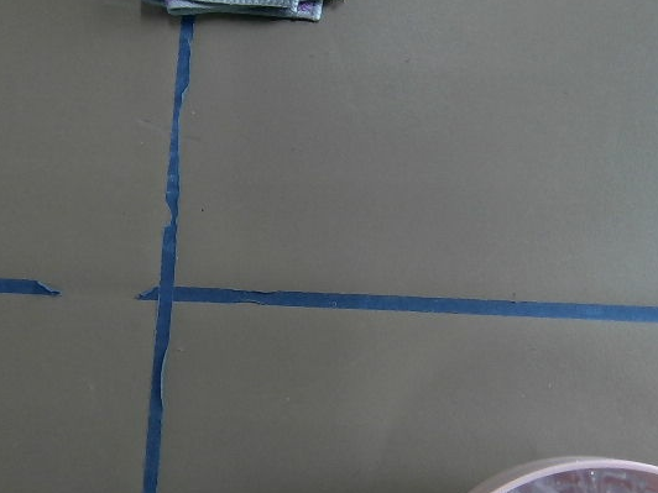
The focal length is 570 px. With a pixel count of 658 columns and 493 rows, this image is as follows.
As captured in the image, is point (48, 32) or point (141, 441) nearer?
point (141, 441)

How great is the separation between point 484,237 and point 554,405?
0.382 ft

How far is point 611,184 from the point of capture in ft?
1.23

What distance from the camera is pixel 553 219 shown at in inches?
14.81

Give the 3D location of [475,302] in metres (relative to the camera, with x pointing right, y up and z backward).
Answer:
(0.096, -0.036, -0.374)

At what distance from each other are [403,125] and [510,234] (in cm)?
10.2

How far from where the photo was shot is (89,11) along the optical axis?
412 millimetres

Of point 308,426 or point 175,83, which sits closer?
point 308,426

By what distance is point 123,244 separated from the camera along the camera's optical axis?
393 millimetres

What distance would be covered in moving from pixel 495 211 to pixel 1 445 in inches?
14.43

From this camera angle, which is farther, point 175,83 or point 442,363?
point 175,83

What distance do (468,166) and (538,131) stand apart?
0.172 ft

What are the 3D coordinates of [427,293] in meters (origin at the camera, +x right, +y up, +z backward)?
(0.065, -0.031, -0.377)

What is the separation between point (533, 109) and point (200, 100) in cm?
22.7

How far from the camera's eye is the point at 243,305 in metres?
0.38

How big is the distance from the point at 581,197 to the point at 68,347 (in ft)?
1.18

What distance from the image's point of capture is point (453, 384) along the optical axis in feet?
1.21

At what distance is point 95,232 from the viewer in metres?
0.40

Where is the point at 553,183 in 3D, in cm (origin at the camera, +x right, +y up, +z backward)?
(14.9, 4.2, -37.9)

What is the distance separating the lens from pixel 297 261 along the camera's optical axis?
38.4 centimetres

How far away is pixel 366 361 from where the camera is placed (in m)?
0.38
